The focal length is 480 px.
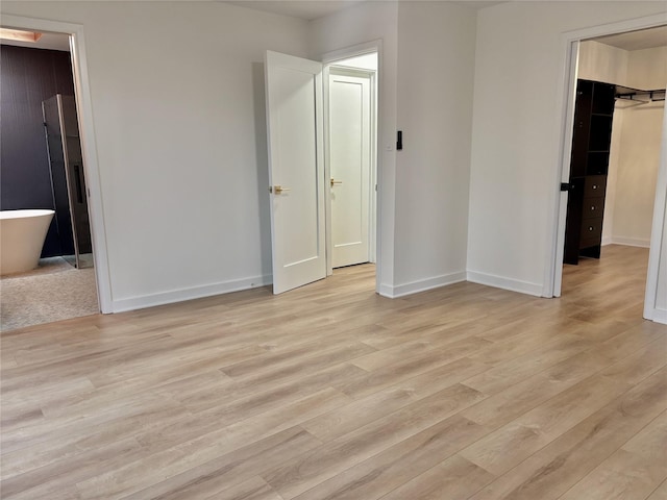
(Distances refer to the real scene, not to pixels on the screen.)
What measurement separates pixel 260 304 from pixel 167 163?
139cm

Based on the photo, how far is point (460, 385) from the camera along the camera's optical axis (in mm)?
2568

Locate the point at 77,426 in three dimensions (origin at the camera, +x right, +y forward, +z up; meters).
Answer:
(-1.18, 2.22, -0.81)

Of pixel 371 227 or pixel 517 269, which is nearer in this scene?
pixel 517 269

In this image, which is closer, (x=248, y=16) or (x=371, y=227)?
(x=248, y=16)

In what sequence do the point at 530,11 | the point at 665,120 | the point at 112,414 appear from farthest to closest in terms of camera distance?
the point at 530,11, the point at 665,120, the point at 112,414

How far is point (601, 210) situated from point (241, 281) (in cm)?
432

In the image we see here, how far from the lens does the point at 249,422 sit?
223 centimetres

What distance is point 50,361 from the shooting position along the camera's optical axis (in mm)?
2938

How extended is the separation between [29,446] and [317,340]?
5.54ft

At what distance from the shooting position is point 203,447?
204 cm

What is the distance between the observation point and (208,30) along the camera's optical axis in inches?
156

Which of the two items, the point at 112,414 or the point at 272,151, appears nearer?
the point at 112,414

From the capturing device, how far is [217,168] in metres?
4.18

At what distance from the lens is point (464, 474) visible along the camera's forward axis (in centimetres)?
185

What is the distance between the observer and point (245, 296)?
428 centimetres

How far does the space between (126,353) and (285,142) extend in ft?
7.14

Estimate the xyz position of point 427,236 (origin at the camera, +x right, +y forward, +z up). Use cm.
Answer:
(85, 437, 12)

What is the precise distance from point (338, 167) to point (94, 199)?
8.43 ft

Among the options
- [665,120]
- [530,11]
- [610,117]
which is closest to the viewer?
[665,120]

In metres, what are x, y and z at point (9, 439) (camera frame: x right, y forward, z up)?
(-1.42, 2.12, -0.83)

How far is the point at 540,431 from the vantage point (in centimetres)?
214

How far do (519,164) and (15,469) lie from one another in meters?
4.03
